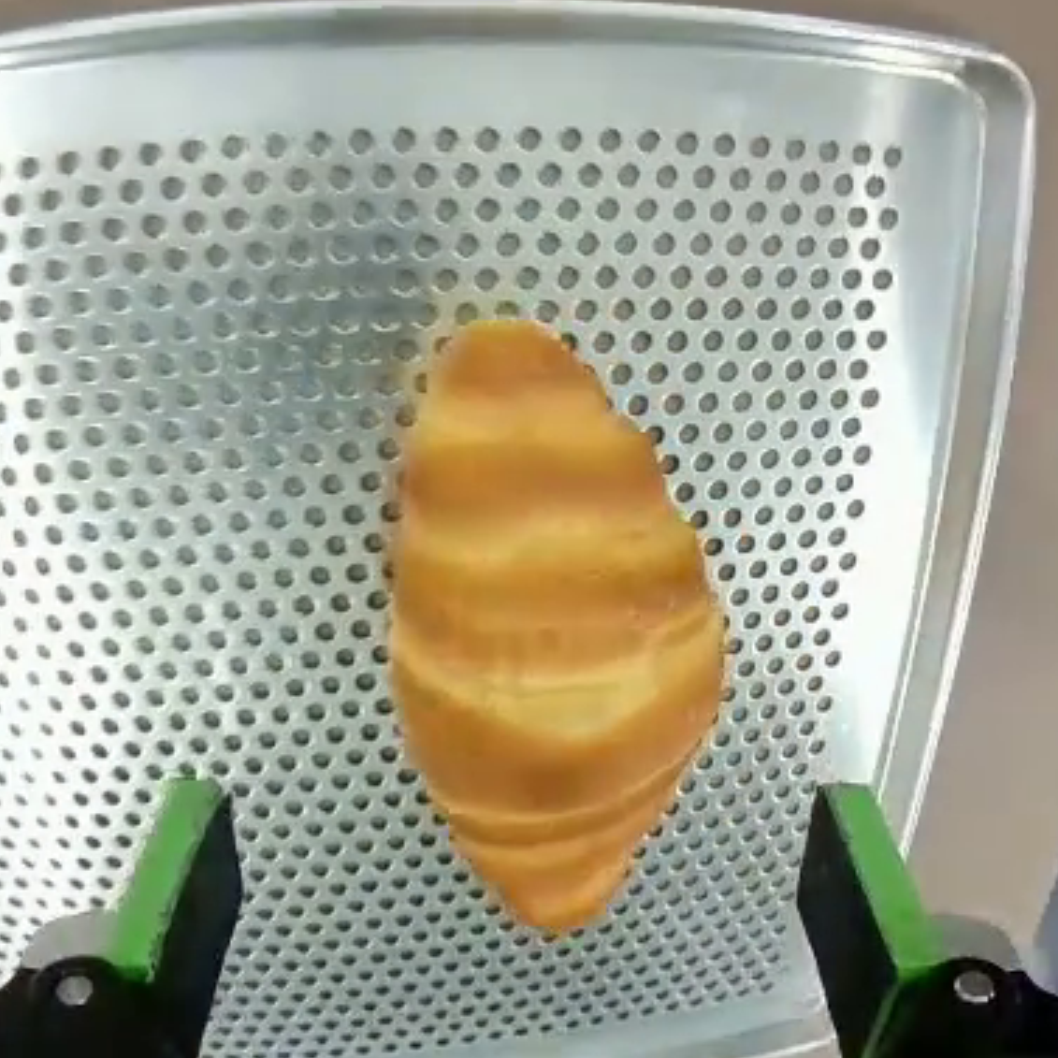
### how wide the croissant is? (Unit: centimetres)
6.6 centimeters

